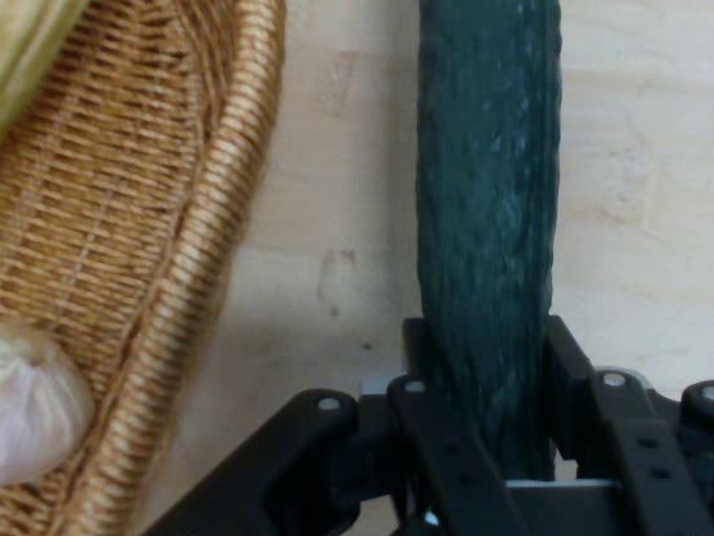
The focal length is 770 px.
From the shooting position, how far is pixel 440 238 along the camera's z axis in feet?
0.562

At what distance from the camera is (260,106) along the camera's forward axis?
17.7 centimetres

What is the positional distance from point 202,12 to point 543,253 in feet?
0.494

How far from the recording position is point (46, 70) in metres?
0.232

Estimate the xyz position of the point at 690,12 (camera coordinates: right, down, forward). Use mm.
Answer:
(104, -80, 244)

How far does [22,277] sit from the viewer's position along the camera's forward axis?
0.253m

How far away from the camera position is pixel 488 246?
16.6cm

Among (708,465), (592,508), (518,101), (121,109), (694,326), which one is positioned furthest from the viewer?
(121,109)

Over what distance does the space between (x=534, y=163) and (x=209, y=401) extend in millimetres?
130

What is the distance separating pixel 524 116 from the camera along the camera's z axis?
0.164 metres

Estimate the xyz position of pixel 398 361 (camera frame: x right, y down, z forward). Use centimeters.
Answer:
(1.3, 2.9, 23.6)

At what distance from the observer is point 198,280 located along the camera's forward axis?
173mm

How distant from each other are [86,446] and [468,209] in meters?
0.141

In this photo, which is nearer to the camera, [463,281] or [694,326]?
[463,281]

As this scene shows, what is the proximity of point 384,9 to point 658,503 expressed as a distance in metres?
0.199

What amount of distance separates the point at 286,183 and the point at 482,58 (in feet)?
0.338

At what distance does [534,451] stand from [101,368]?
0.454 feet

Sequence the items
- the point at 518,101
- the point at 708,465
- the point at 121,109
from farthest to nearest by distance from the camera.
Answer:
the point at 121,109
the point at 518,101
the point at 708,465

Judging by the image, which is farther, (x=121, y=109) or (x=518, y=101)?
(x=121, y=109)

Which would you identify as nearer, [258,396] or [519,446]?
[519,446]

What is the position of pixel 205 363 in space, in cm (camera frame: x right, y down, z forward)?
(-4.8, 3.0, 24.4)

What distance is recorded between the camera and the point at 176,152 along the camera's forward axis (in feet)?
0.828

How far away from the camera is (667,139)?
237 millimetres
